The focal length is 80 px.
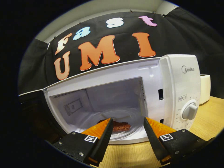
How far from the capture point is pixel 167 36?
422 millimetres

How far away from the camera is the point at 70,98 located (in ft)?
0.962

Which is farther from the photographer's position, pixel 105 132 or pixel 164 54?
pixel 164 54

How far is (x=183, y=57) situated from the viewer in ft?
0.227

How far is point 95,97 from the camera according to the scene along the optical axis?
42.0cm

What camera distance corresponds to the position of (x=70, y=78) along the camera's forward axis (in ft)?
0.446

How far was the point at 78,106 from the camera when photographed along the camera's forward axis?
0.338 metres

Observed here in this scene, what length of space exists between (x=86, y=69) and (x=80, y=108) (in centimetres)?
36.8

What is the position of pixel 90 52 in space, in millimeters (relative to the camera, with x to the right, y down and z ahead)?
(-193, -297, 565)

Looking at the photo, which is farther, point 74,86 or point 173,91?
point 74,86

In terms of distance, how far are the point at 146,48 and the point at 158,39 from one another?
0.592ft

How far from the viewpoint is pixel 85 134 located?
83 mm

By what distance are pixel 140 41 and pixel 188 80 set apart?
1.902ft

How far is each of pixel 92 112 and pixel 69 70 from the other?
0.494m

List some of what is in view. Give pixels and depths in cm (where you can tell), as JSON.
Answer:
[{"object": "control knob", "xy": [189, 111]}, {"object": "white microwave oven", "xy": [180, 84], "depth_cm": 7.6}, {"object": "white appliance", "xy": [205, 88]}]

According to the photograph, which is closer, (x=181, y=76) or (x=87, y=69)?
(x=181, y=76)

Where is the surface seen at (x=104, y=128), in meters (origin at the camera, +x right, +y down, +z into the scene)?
(-0.016, 0.084, 0.104)

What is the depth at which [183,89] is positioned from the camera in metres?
0.074
